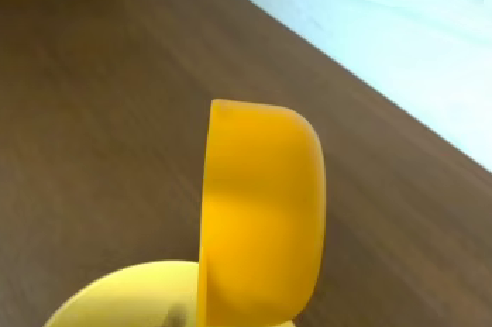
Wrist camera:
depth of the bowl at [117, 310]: 22.3 cm
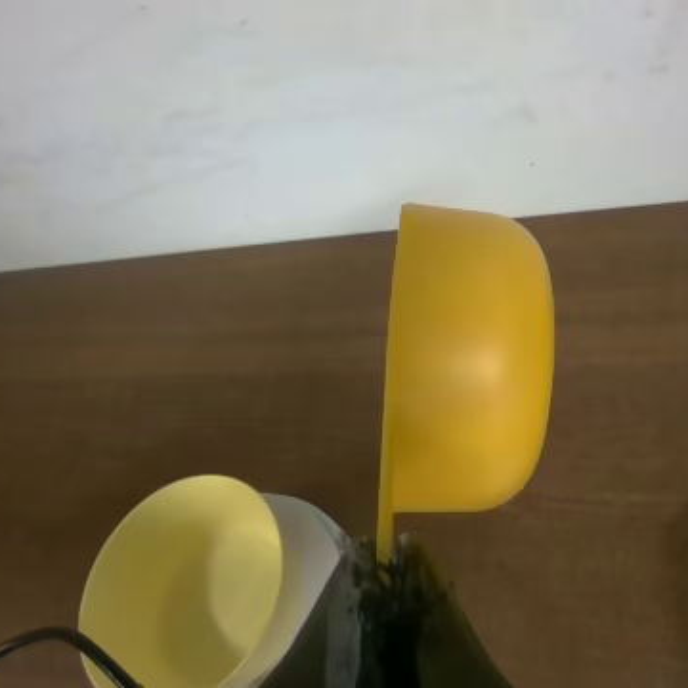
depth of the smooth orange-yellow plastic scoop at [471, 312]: 10.0 cm
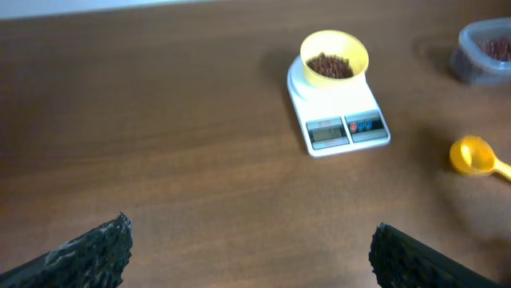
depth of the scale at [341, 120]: 46.5 cm
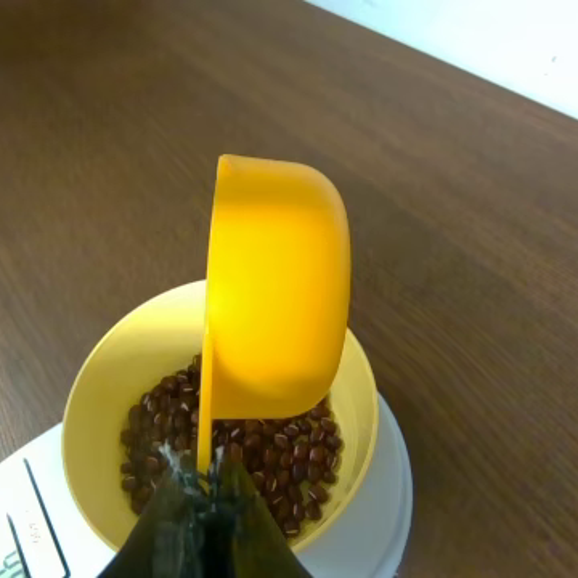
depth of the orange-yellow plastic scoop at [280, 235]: 10.3 cm
